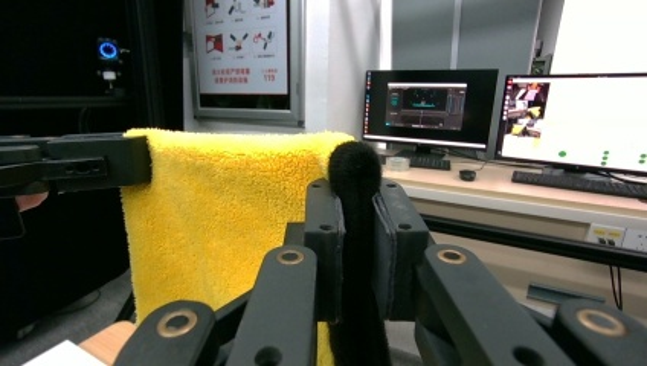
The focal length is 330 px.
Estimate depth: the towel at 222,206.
Approx. 14.5 cm
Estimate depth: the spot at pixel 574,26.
Approx. 244.0 cm
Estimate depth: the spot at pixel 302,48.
Approx. 133.5 cm
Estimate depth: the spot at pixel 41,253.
Approx. 143.1 cm
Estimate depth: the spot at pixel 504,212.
Approx. 112.6 cm
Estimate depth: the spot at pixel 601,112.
Approx. 120.3 cm
